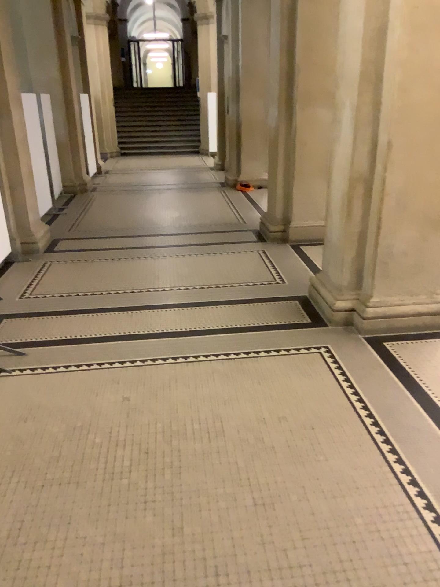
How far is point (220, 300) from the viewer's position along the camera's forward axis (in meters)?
4.67

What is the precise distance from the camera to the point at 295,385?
3330 millimetres

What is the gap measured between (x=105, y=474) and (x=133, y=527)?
1.31 feet

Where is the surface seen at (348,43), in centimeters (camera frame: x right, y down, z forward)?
(98, -184, 367)

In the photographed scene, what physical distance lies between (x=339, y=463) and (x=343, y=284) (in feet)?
6.10

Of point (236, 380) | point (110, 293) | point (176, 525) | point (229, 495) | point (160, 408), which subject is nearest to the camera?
point (176, 525)

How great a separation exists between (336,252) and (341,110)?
45.5 inches

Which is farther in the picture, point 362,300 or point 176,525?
point 362,300

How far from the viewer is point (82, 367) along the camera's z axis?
11.8 ft

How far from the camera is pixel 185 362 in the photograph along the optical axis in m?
3.67

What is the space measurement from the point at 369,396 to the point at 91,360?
2.02 m

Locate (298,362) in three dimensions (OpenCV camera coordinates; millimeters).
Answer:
(589, 562, 3627)

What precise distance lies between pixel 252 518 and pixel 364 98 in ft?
9.89

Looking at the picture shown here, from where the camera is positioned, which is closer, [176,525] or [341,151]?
[176,525]

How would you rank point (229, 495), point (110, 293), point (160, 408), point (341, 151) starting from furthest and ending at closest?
1. point (110, 293)
2. point (341, 151)
3. point (160, 408)
4. point (229, 495)

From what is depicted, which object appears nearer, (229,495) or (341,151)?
(229,495)

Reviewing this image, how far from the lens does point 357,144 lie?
380 cm

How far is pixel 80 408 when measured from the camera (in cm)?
312

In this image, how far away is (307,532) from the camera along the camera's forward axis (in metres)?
2.20

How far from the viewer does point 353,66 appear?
369 cm

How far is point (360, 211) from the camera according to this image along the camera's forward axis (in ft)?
12.8

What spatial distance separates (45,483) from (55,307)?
227 cm

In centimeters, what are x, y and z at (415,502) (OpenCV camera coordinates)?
(94, 104, 234)
